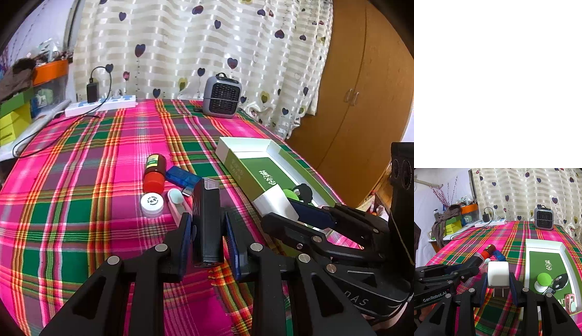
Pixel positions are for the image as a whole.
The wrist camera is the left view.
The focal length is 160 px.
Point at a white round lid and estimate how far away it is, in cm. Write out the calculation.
Location: (152, 204)
Endpoints: (152, 192), (152, 218)
Size in pixels = 218 - 192 = 26 px
True size ≈ 3.0 cm
Depth = focal length × true size / size in pixels = 160 × 3.0 / 26 = 18.5 cm
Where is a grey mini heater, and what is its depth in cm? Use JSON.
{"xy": [223, 97], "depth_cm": 44.3}
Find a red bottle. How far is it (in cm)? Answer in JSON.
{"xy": [154, 173], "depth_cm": 19.5}
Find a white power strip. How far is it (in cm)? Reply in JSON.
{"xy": [115, 103], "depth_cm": 40.4}
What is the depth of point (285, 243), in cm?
9.9
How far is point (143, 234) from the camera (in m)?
0.158
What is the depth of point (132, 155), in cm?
25.8
